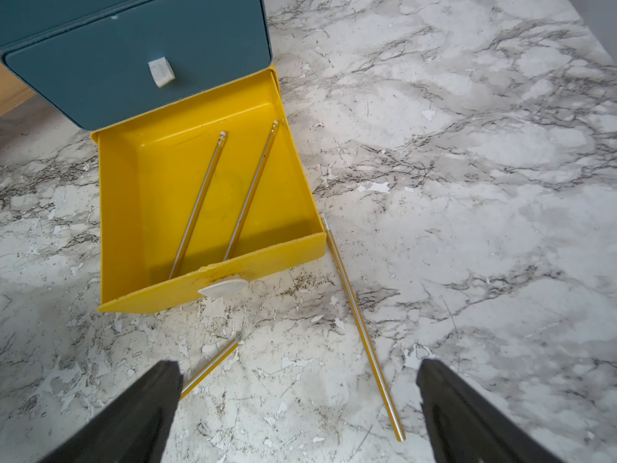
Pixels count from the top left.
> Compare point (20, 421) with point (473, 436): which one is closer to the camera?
point (473, 436)
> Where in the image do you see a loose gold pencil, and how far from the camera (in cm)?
(363, 328), 23.0 centimeters
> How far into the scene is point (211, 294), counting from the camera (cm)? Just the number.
22.1
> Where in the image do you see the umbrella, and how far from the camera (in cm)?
umbrella not visible
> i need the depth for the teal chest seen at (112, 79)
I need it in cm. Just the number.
19.8
